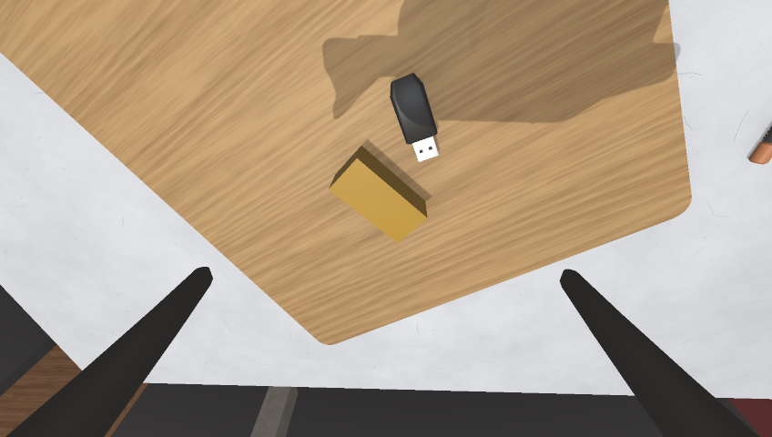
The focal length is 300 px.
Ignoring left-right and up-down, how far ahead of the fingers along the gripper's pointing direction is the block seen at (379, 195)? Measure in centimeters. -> Approximately 8 cm.
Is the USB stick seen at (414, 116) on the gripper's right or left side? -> Right.
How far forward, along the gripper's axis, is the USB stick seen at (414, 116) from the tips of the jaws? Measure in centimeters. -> Approximately 10 cm.
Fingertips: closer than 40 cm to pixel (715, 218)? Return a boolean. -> True
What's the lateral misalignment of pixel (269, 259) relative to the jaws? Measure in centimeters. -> Left by 9 cm.
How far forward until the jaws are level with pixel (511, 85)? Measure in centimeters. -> Approximately 10 cm.
